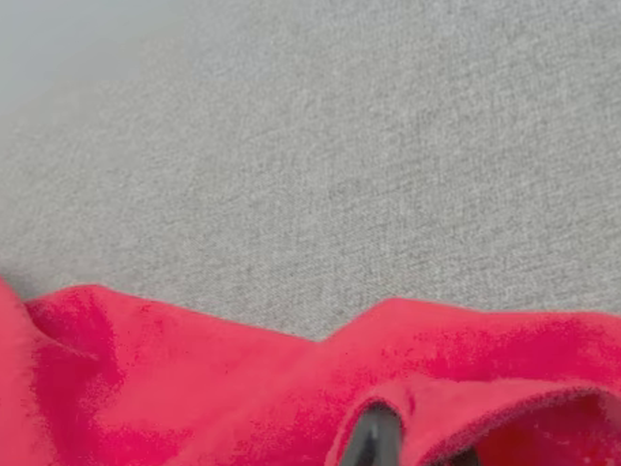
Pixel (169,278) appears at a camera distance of 25.1 centimeters.
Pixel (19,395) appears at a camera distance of 20.7 centimeters.
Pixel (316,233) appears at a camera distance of 22.0 centimeters.
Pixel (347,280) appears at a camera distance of 20.0 centimeters.
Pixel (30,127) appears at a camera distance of 44.3 centimeters.
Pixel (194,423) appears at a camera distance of 18.9 centimeters.
